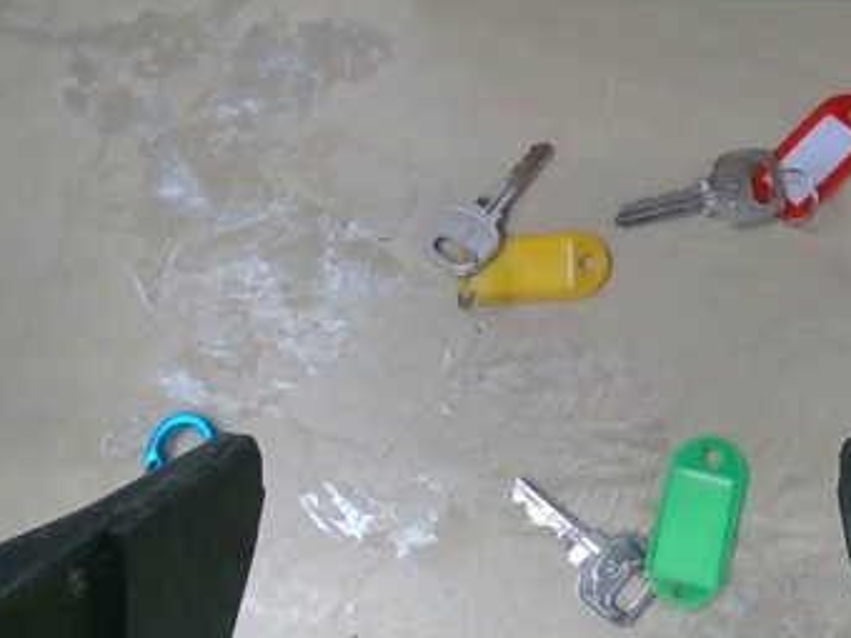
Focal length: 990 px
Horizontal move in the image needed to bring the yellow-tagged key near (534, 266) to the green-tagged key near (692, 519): right.
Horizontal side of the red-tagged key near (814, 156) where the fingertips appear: left
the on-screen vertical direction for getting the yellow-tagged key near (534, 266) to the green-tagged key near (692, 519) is down
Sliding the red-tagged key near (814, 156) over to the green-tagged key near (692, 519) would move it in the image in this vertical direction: down.
